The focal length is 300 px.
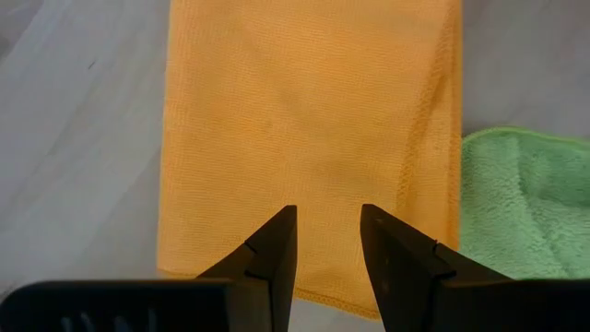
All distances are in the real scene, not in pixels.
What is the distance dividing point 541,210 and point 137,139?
0.23 meters

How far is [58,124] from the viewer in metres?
0.17

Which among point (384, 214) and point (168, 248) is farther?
point (168, 248)

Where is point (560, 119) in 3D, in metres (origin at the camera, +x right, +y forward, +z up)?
(0.150, 0.168, 0.028)

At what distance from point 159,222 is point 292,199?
0.08 meters

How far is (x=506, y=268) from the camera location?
164mm

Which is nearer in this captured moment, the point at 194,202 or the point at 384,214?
the point at 384,214

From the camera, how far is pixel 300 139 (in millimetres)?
166

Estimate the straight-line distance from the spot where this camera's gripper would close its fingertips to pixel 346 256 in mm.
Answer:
71

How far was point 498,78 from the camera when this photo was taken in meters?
0.17

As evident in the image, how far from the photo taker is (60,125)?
0.17 m

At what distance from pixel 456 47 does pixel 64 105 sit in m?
0.22

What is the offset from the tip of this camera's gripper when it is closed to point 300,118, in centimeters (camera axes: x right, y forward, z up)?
(-0.8, 5.6, 4.7)

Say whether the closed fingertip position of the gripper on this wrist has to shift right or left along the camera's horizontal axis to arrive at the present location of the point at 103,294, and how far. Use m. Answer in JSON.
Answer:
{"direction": "left", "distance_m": 0.033}

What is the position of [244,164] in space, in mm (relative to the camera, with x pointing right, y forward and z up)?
(-30, 167, 3)

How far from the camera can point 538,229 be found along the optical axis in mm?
162

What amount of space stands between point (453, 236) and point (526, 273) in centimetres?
4.5

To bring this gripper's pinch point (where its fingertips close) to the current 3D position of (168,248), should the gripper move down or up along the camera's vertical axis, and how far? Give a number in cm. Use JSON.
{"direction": "down", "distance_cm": 2.7}

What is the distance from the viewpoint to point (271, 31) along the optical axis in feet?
0.53

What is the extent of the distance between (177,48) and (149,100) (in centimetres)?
3.3

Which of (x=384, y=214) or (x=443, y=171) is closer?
(x=384, y=214)

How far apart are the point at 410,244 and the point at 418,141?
10.6cm

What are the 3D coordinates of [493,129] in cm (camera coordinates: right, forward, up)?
(11.1, 16.8, 2.2)

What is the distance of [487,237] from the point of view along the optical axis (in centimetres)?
16.5

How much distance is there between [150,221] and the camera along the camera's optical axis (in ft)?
0.56
